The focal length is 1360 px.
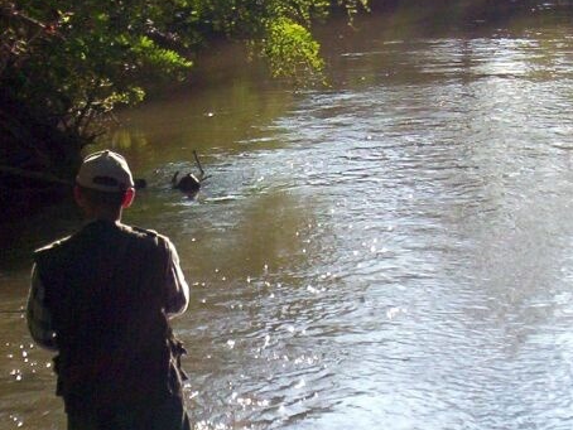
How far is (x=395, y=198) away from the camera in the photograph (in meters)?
12.4

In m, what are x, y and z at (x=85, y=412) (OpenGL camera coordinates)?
(-0.83, -0.81, -5.56)

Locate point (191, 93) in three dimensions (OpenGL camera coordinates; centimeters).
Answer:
(-137, 174, -1948)

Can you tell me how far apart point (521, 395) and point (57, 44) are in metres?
5.73

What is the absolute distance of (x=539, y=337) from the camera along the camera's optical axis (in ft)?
28.5

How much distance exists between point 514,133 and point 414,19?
41.3 ft

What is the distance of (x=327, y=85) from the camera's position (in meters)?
18.3

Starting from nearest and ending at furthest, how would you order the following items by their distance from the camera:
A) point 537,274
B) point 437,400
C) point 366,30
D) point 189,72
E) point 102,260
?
point 102,260
point 437,400
point 537,274
point 189,72
point 366,30

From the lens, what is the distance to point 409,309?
9.25 metres

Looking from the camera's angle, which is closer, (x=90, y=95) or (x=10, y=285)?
(x=10, y=285)

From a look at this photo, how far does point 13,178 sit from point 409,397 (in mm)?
6065

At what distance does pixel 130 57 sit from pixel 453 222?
3340mm

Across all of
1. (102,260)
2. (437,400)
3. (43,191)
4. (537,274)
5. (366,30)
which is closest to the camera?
(102,260)

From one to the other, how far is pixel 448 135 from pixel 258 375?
7641 millimetres

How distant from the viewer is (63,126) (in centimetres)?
1345

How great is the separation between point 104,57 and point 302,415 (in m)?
5.21

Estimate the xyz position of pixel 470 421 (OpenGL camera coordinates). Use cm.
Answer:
(97, -110, -728)

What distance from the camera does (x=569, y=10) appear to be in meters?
27.3

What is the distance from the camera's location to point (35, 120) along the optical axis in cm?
1258

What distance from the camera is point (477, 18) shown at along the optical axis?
88.4 feet

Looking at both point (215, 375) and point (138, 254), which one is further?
point (215, 375)

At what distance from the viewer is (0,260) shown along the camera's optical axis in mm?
11035
